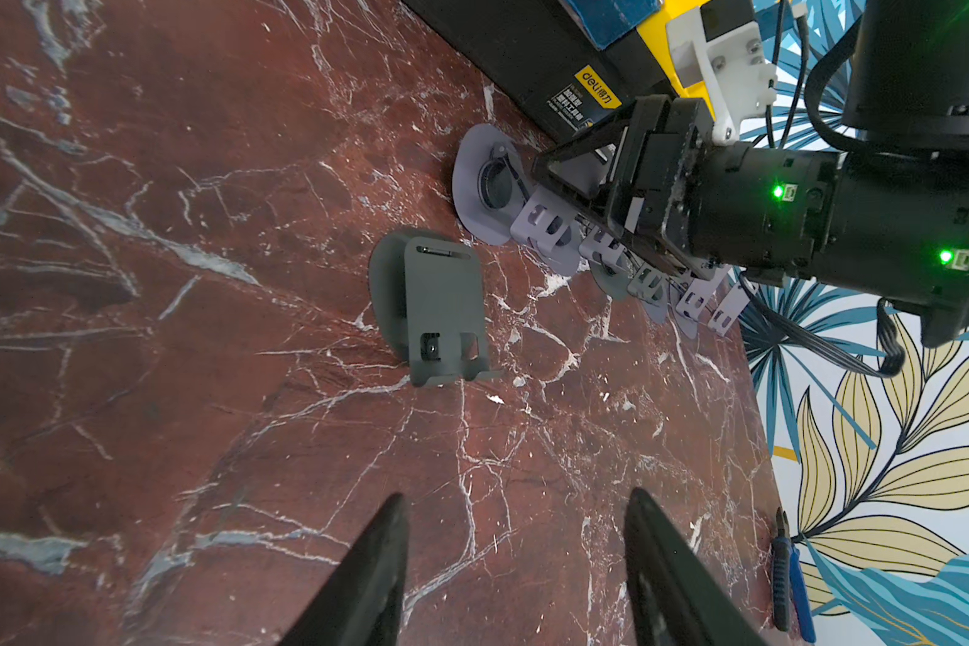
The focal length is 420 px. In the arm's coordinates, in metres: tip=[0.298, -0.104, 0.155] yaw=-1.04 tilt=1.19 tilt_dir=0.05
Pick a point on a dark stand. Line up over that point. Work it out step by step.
Dark stand: at (437, 310)
Spot straight below the gripper: (263, 510)
Gap right in the image ≈ 0.062 m
Gap up in the image ≈ 0.098 m
Image right, in the arm's axes = (cos(yaw), sin(yaw)) = (cos(-1.04), sin(-1.04)) = (0.506, -0.862)
Image up, in the arm's axes = (-sin(yaw), cos(yaw)) = (0.862, 0.506)
Move = gap right × image right + gap up × image up = 0.062 × (0.506, -0.862) + 0.098 × (0.862, 0.506) = (0.116, -0.004) m
Target = tip + move = (0.298, -0.104) + (0.116, -0.004) = (0.414, -0.108) m
Length of the move = √(0.116² + (-0.004)²) = 0.116 m
Lined up to begin with (within 0.02 m)? 0.116 ≥ 0.02, so no
